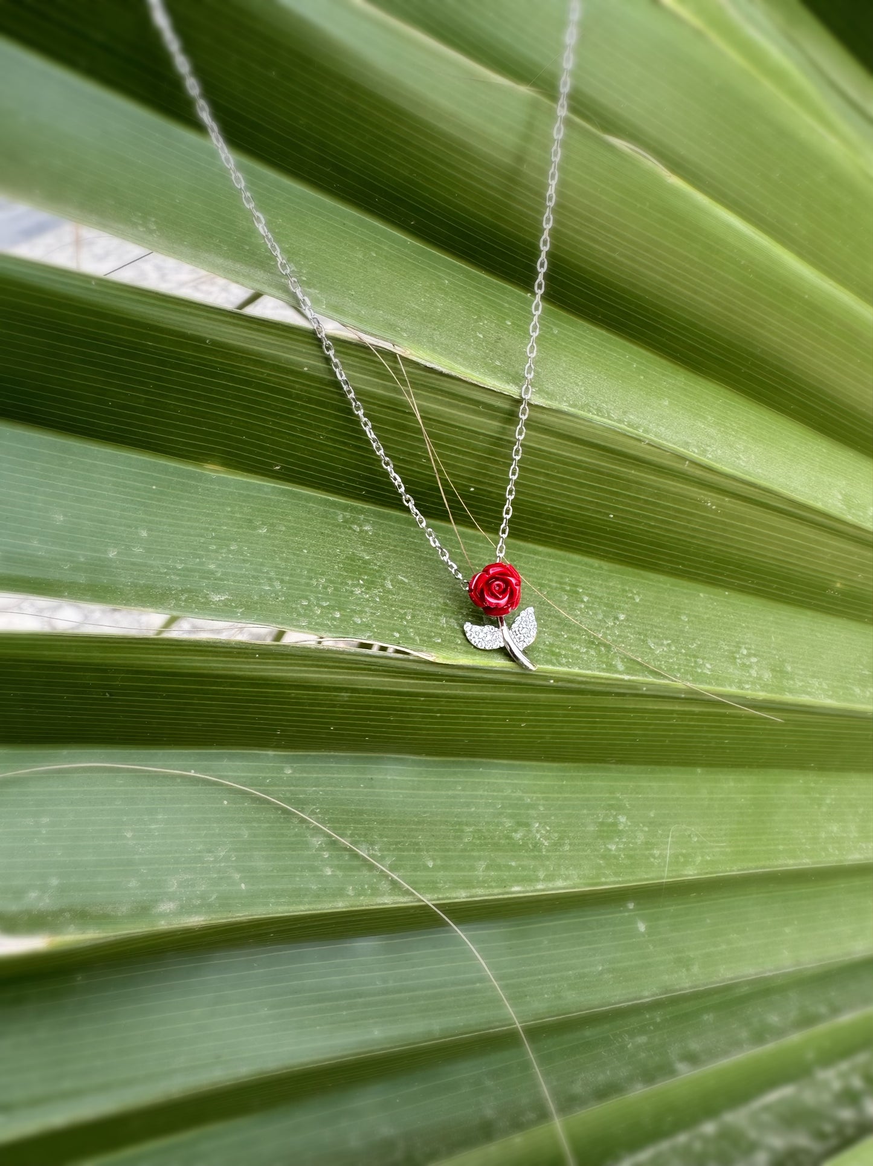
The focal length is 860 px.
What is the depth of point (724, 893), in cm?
16.4
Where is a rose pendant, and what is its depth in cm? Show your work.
Position in the image: (499, 605)
Edges: (489, 564), (522, 667)
Span in the image = sqrt((522 - 489)^2 + (667 - 564)^2) = 108 px
Physical span: about 1.8 cm
Distance = focal length * physical span / span in the image = 860 * 1.8 / 108 = 14.3 cm
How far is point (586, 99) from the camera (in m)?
0.139
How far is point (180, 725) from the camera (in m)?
0.133
